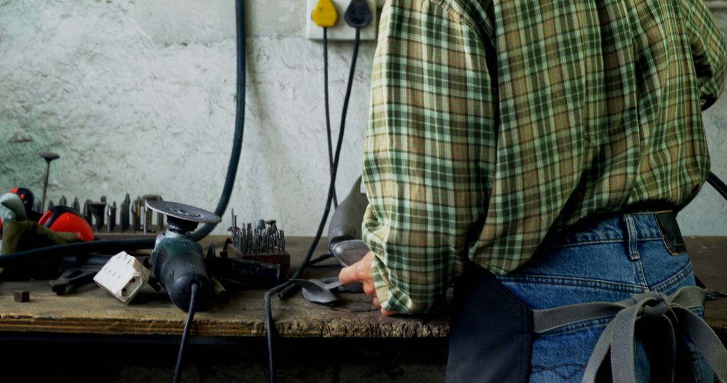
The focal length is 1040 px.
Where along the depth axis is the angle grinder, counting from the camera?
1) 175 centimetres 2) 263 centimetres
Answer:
1)
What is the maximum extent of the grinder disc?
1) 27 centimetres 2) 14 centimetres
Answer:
2)
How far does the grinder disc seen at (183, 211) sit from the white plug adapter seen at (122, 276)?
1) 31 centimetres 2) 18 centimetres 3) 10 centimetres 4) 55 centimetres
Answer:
2)
